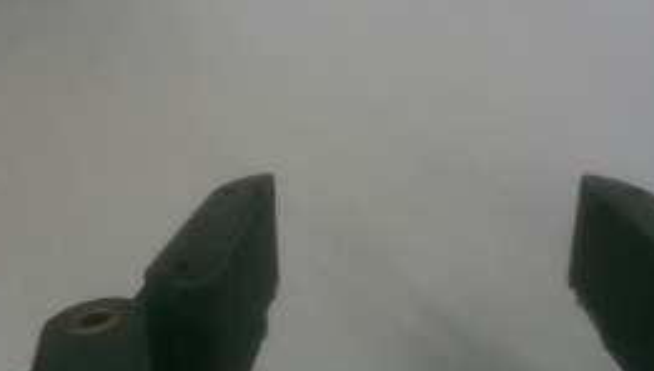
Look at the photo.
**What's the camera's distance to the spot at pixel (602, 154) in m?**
Approx. 0.167 m

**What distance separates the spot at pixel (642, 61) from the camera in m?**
Approx. 0.190 m

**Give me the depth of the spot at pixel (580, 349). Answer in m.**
Approx. 0.132 m

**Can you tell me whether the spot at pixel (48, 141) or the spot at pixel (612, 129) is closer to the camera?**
The spot at pixel (612, 129)

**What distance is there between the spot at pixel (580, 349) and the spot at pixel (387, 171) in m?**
Approx. 0.076 m

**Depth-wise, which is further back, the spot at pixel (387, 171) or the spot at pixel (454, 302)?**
The spot at pixel (387, 171)

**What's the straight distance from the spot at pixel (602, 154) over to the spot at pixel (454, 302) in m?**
Approx. 0.072 m

